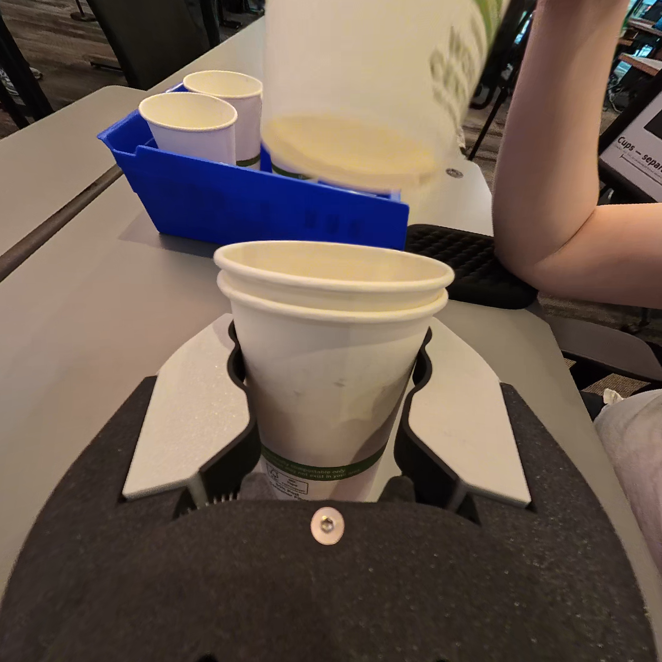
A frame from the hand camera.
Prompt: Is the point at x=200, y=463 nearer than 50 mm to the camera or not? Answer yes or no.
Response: no

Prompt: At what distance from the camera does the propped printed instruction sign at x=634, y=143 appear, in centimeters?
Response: 52.6 cm

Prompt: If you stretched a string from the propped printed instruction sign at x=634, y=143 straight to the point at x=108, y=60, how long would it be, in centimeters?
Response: 370.7 cm

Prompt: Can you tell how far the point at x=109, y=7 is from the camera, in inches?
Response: 28.2 in

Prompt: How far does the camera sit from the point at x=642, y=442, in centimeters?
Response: 31.6 cm

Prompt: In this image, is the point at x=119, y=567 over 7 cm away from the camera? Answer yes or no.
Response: no

